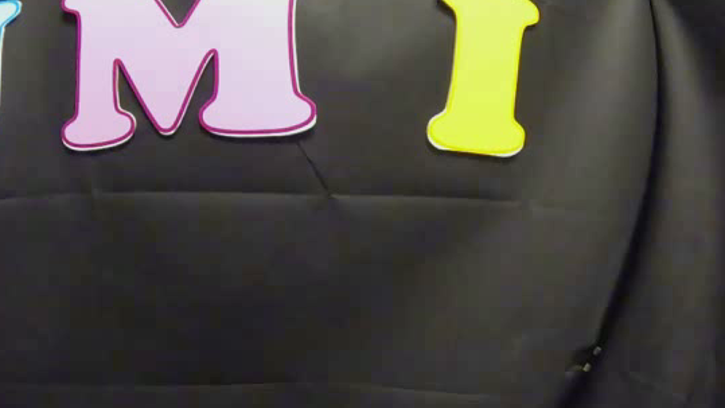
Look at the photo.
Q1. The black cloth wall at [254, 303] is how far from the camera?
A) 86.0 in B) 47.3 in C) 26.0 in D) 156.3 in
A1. C

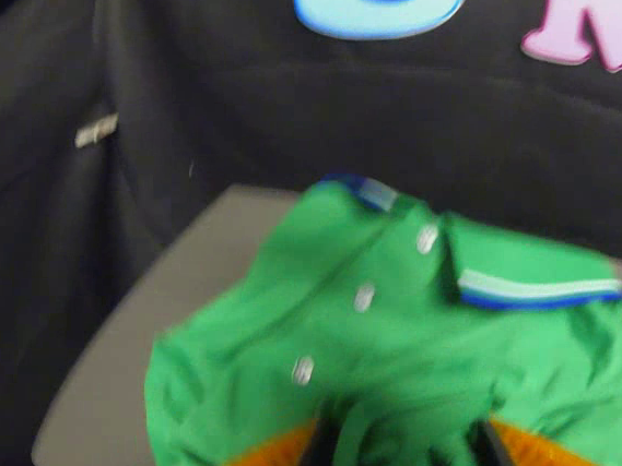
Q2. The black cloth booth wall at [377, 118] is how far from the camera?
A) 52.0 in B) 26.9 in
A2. B

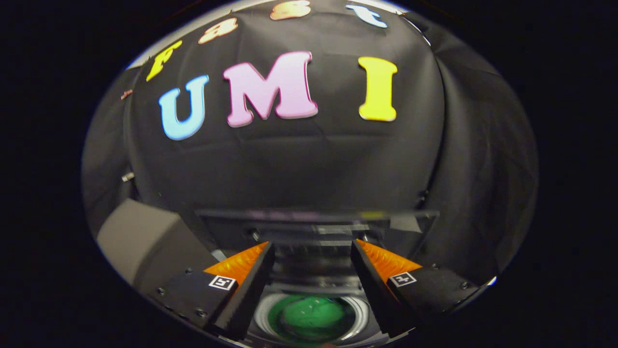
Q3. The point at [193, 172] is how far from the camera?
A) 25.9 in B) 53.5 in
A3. A

